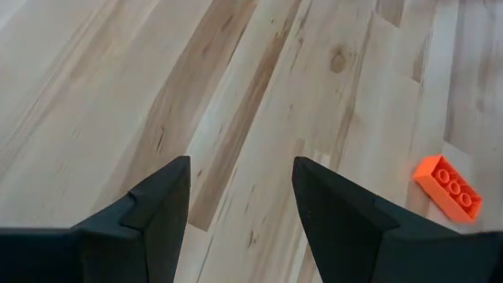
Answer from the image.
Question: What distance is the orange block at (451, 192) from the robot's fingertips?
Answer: Distance is 287 millimetres.

